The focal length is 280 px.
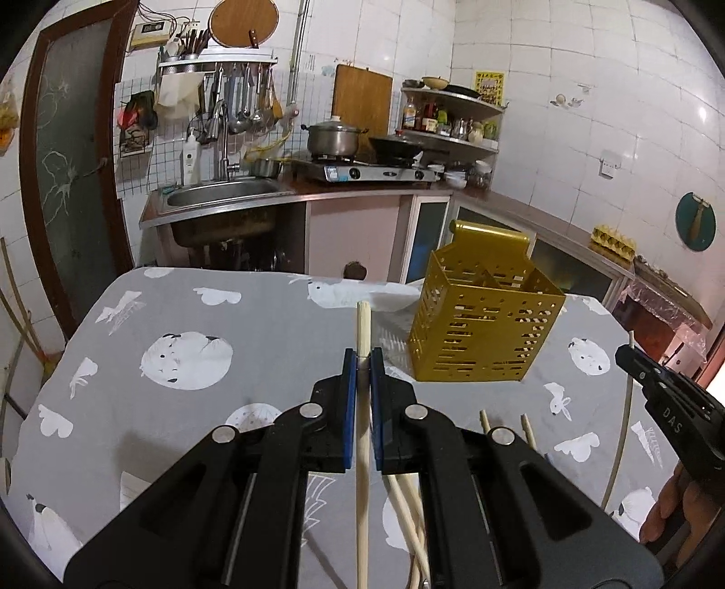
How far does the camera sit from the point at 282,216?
1.142 metres

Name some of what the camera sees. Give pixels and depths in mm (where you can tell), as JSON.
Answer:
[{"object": "cloth", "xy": [521, 398], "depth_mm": 284}, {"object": "pale wooden chopstick", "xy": [363, 326], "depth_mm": 130}, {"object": "dark door", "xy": [73, 181]}, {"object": "sink counter", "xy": [227, 195]}, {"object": "pot", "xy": [335, 141], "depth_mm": 1140}]

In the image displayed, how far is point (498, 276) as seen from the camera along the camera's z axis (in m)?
0.321

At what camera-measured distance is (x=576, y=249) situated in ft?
3.297

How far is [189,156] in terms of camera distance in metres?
1.023

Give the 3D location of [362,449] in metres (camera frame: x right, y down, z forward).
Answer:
(0.000, 0.067, 0.104)

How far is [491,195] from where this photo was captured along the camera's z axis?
65.23 inches

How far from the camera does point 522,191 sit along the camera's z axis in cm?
165.0

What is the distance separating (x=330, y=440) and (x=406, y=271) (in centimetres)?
155.1

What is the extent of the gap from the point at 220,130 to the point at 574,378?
1.480 m

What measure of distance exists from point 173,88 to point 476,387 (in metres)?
1.396

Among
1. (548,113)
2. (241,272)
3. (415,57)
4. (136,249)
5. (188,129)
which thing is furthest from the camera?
(415,57)

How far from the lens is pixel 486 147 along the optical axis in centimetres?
162.9

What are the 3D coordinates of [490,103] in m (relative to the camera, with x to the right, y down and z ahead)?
(0.951, -1.383, 1.583)

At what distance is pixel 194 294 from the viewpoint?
0.375 m

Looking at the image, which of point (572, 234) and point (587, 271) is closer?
point (587, 271)

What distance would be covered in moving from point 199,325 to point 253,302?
0.088 metres

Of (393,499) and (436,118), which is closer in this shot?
(393,499)
